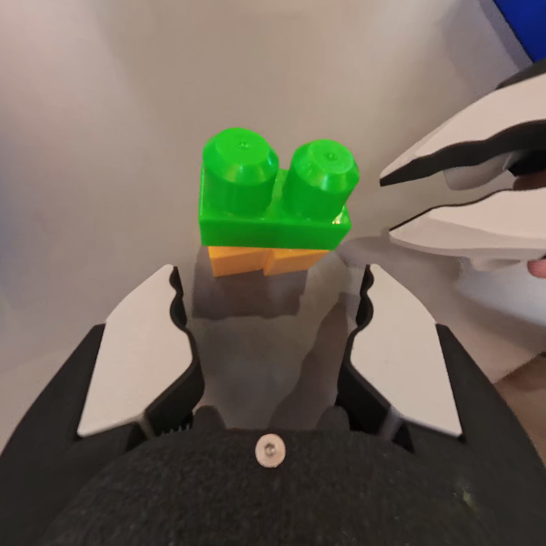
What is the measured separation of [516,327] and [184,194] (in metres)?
0.265

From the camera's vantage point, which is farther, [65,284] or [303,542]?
[65,284]

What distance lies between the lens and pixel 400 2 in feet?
0.867

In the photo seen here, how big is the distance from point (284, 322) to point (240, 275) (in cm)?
4.2

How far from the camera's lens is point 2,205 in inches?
5.64

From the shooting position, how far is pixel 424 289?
0.181 metres

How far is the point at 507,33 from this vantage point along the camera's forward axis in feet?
0.943

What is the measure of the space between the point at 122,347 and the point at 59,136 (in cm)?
16.5

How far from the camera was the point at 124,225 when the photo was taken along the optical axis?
6.03 inches

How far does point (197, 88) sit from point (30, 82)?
106 millimetres

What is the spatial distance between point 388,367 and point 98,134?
0.212 m

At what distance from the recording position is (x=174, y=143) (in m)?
0.174

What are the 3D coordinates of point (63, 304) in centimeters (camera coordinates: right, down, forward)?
(-11.5, 1.7, 13.6)

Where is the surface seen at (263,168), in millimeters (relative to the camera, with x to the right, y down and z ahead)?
(-3, -35, 84)

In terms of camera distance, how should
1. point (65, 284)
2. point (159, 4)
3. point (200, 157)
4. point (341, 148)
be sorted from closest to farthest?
1. point (341, 148)
2. point (65, 284)
3. point (200, 157)
4. point (159, 4)

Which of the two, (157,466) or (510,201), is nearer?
(157,466)

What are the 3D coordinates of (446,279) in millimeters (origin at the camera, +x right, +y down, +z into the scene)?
(132, 5, 187)

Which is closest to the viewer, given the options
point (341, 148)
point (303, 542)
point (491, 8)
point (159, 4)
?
point (303, 542)

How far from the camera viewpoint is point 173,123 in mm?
178

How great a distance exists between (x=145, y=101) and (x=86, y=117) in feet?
0.132

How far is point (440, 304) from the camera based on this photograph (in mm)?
180

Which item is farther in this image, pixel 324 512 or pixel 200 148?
pixel 200 148

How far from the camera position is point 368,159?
0.665ft
